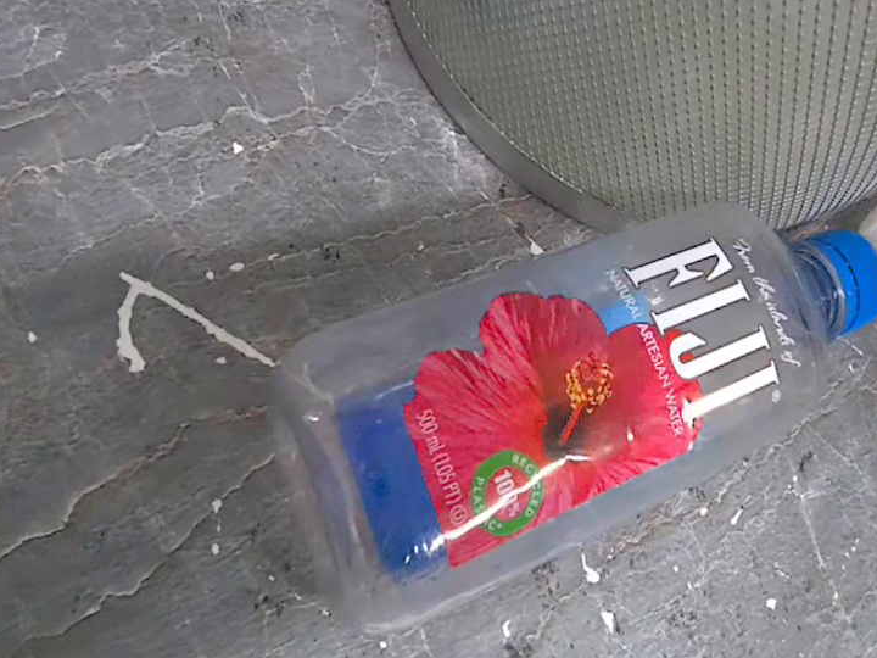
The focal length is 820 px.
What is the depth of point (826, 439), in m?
0.276
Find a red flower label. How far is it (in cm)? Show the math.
Position in the image: (537, 422)
Opposite edges: (419, 460), (660, 341)
Size in pixels = sqrt((660 - 419)^2 + (460 - 341)^2) = 269 px
Real size ≈ 6.0 cm
Distance = focal length * real size / size in pixels = 820 * 6.0 / 269 = 18.3 cm
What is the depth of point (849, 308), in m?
0.241
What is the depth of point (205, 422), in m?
0.211
